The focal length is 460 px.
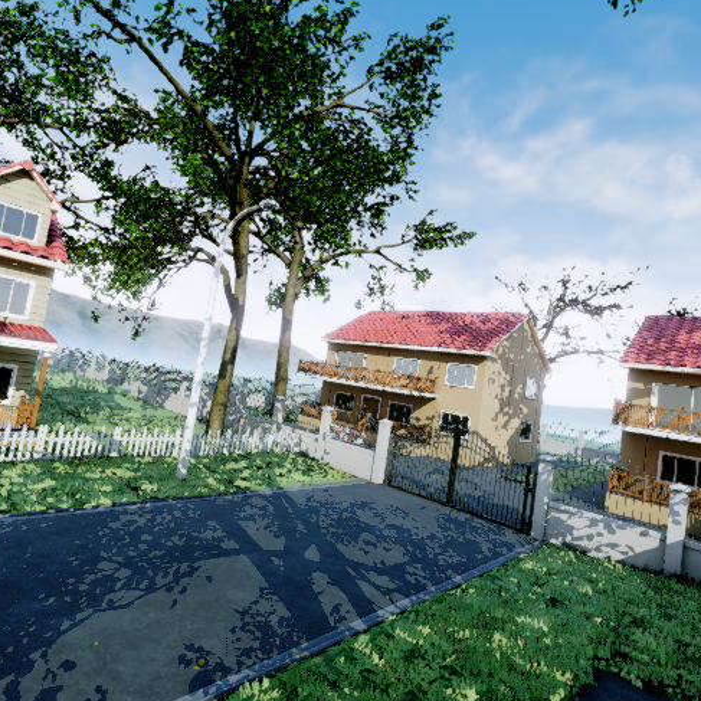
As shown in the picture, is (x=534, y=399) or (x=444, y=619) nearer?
(x=444, y=619)

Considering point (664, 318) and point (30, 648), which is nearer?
point (30, 648)

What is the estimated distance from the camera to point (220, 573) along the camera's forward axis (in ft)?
28.9

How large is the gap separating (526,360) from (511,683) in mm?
27278

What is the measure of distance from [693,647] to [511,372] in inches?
892

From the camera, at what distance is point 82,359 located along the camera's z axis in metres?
42.4

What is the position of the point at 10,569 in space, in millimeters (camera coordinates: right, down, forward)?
(-5732, 3681, 7659)

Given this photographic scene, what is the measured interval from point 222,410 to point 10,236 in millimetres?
10496

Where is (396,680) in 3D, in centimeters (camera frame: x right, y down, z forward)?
(62, 452, 651)

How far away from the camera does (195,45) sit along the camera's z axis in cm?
1084

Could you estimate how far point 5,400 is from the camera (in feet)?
51.1

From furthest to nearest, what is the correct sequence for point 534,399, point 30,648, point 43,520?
1. point 534,399
2. point 43,520
3. point 30,648

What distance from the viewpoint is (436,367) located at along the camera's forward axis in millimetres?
29516

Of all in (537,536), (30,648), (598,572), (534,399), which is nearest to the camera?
(30,648)

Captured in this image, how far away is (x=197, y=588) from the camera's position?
26.6ft

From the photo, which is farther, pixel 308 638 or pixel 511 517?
pixel 511 517

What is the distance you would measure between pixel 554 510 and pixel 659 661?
21.3ft

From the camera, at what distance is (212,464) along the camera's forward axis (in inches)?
660

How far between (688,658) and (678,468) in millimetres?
15240

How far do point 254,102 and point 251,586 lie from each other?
43.2 feet

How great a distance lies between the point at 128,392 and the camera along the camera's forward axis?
34221 mm

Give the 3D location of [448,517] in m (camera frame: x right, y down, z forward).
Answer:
(3.17, 5.45, 15.40)

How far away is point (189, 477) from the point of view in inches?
569
